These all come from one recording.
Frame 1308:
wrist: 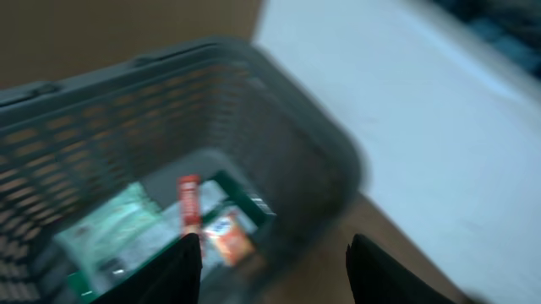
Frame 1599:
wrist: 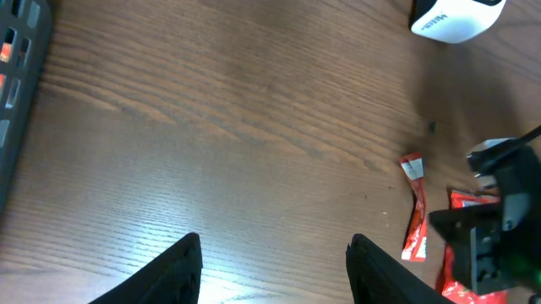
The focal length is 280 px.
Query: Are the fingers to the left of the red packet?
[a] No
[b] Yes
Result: b
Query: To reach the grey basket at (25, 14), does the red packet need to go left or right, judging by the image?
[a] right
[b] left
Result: b
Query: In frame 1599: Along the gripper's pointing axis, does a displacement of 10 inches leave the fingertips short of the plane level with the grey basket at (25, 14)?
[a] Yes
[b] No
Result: b
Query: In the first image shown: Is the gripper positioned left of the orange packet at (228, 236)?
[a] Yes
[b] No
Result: b
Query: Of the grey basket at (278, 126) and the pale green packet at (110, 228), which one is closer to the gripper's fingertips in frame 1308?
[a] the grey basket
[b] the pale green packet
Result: a
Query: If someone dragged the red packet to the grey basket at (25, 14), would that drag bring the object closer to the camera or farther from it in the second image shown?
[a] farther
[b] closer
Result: b
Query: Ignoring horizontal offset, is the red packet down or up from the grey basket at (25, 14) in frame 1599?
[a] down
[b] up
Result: a
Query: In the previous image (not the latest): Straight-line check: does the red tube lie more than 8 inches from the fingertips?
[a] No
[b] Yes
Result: b
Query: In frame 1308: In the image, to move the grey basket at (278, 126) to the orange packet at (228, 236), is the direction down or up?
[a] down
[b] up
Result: a
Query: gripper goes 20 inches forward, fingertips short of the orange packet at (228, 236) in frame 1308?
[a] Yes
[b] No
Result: b
